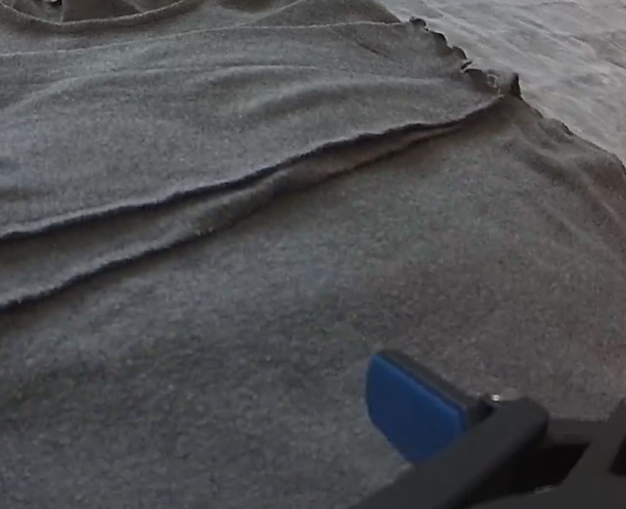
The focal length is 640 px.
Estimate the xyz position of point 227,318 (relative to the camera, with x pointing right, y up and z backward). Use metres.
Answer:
(-0.027, -0.021, -0.203)

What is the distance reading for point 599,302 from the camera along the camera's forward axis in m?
0.253

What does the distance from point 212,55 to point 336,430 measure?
212mm

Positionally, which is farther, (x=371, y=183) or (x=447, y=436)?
(x=371, y=183)

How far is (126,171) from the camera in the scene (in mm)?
240

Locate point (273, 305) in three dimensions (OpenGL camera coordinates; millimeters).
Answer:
(-13, -17, -212)

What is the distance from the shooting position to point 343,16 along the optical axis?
0.386 m

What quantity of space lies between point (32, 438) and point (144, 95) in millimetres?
176

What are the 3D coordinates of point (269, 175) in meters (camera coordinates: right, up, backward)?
(-0.017, 0.032, -0.256)

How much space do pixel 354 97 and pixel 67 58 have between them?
0.478 feet

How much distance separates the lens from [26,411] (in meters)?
0.162

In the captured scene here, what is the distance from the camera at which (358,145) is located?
0.287 m

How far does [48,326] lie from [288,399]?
0.077m

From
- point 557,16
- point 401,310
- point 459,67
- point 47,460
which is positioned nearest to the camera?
point 47,460

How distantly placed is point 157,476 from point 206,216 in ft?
0.341

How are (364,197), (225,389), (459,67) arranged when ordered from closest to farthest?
(225,389) < (364,197) < (459,67)

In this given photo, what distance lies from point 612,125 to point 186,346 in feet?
1.069

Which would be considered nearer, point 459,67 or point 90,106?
point 90,106

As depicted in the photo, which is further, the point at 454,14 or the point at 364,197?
the point at 454,14

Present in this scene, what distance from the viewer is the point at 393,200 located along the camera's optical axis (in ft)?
0.882

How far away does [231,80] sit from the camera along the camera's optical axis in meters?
0.301

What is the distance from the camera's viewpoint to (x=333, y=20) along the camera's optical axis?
381 mm

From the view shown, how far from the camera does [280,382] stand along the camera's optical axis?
0.192m
